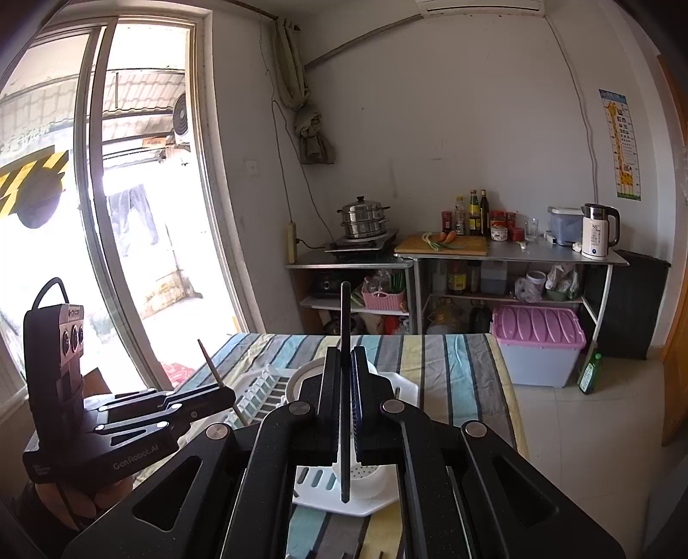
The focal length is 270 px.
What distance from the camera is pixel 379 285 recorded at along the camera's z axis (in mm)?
1371

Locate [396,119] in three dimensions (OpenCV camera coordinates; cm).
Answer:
(33.3, -103.7, 136.2)

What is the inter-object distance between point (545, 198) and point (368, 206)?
104.8 cm

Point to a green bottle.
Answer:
[590,372]

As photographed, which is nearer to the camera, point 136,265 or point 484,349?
point 484,349

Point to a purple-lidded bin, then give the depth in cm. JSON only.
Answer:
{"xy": [538, 344], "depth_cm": 97.6}

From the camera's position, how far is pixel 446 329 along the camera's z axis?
1.44 metres

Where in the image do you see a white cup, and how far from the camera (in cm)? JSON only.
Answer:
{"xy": [366, 477], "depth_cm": 25.0}

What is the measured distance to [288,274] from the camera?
5.100 feet

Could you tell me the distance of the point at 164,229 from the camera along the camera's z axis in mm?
2460

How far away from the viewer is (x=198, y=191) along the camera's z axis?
1194mm

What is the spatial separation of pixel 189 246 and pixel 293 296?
6.807ft

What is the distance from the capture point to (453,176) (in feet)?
4.42

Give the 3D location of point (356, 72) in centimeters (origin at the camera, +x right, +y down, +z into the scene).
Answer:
(9.6, -141.5, 130.1)

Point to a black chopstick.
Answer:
(345, 314)

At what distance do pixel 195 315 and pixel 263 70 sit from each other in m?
2.73

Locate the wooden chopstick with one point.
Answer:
[210, 362]

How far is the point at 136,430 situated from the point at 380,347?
1.816 feet

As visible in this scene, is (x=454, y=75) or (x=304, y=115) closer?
(x=454, y=75)

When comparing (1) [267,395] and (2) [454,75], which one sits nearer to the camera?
(1) [267,395]

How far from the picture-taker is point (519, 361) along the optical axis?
1068mm

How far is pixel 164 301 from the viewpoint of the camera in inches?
126.73
